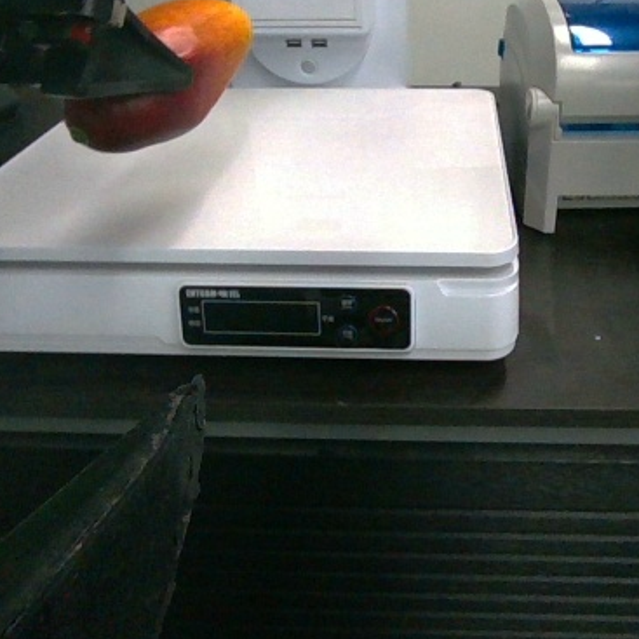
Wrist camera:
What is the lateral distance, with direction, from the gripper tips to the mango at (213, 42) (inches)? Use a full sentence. The TCP must translate sideways to align with the mango at (213, 42), by 4.6 in left.
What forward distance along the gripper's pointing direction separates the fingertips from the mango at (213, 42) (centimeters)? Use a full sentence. For the fingertips to be even with the mango at (213, 42), the arm must advance 28.0 cm.
